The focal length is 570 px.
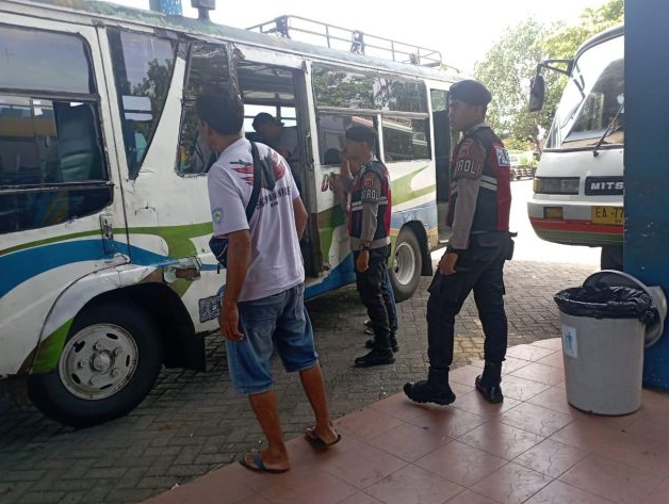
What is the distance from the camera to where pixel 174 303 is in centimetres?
406

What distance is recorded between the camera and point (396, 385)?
13.8ft

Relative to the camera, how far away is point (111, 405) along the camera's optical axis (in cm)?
381

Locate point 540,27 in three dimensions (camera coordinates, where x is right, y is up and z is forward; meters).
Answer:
(14.81, 16.15, 40.42)

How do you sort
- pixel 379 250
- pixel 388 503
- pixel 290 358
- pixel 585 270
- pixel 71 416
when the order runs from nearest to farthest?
1. pixel 388 503
2. pixel 290 358
3. pixel 71 416
4. pixel 379 250
5. pixel 585 270

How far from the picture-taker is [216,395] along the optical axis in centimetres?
426

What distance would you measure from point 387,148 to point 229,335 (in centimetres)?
408

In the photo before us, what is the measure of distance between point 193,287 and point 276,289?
1476mm

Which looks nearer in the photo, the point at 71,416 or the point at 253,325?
the point at 253,325

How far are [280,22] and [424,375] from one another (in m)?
3.48

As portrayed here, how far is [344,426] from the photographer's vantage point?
3.44m

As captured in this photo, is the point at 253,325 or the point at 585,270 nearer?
the point at 253,325

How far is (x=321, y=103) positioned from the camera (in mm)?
5417

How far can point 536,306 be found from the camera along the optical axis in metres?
6.26

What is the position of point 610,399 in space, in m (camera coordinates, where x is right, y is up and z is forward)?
(1.61, -0.86, 3.29)

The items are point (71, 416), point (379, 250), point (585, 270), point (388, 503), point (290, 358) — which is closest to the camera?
point (388, 503)

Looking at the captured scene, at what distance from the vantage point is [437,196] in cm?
813

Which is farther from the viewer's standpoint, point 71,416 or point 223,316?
point 71,416

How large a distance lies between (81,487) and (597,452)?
108 inches

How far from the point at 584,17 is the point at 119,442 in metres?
24.9

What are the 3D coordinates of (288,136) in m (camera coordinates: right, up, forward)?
(-0.49, 1.23, 6.03)

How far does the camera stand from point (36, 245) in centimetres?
335

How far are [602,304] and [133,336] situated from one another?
3.00 m
